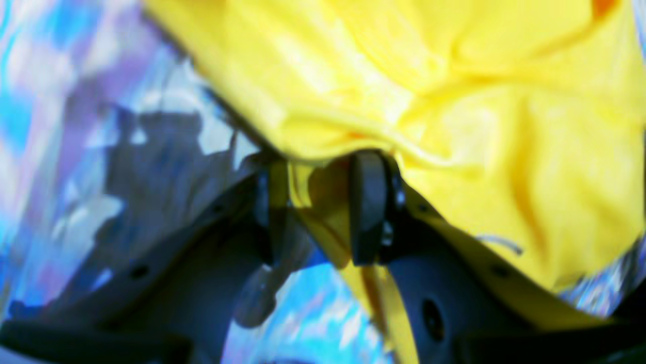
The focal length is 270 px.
### i need the depth for the spot at pixel x=86, y=216
Use inches. Number only.
3.3

### Which is farther away in this picture, the spot at pixel x=337, y=306 or the spot at pixel x=282, y=173?
spot at pixel x=337, y=306

### Between the spot at pixel x=484, y=271 and the spot at pixel x=465, y=86, what's closest to the camera?
spot at pixel x=484, y=271

### Estimate the camera's range to the spot at pixel x=258, y=72. Use inches. Number only.
3.7

### quick q: the spot at pixel x=206, y=241 under 7 inches from the cam? Return a boolean.
true

